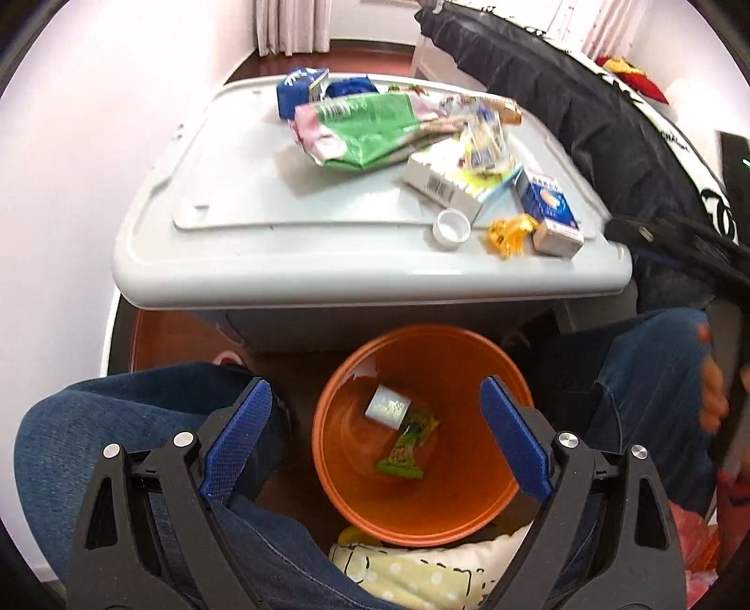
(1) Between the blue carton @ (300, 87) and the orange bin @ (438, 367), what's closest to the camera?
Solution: The blue carton, by the look of it.
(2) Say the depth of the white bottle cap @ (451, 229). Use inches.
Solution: I'd say 9.8 inches.
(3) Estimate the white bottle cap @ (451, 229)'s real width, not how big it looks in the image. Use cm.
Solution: Maybe 3.3 centimetres.
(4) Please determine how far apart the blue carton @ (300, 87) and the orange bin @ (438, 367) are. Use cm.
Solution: ~42.1 centimetres
